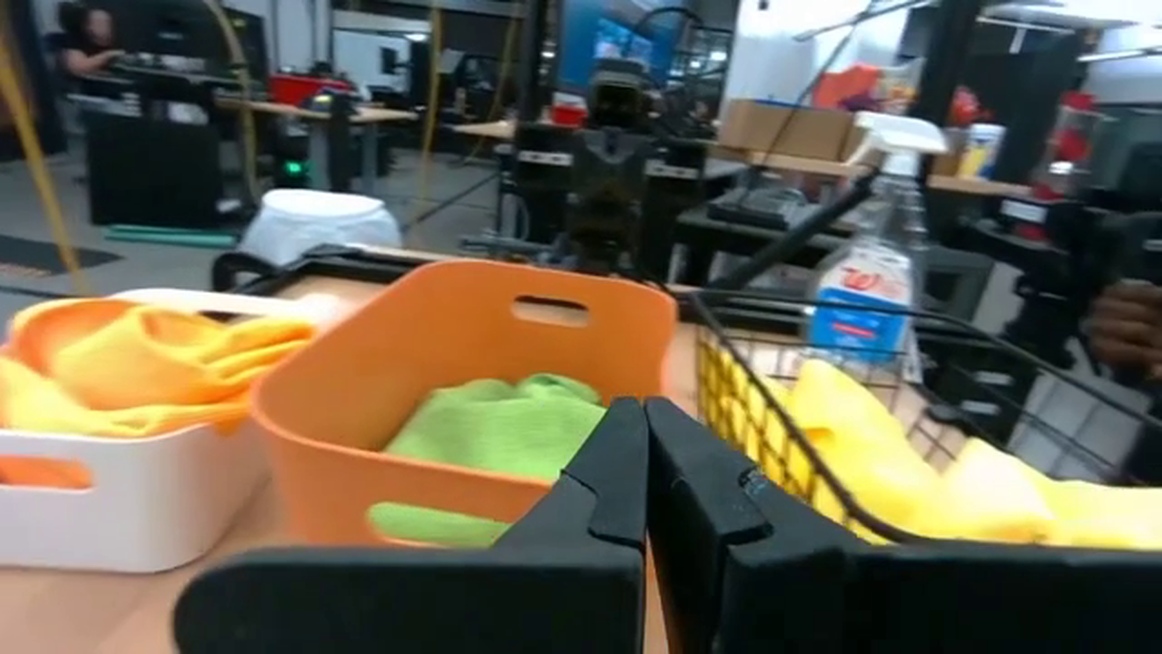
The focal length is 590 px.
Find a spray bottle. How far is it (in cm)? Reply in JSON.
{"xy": [868, 275], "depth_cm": 64.6}
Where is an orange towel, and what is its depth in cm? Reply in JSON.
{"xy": [122, 369], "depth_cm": 29.2}
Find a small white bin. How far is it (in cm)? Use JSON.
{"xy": [147, 518], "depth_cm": 27.8}
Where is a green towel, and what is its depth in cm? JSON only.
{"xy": [491, 426], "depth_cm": 31.1}
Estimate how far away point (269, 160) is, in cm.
409.4
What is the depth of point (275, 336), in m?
0.370
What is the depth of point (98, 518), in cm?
27.3
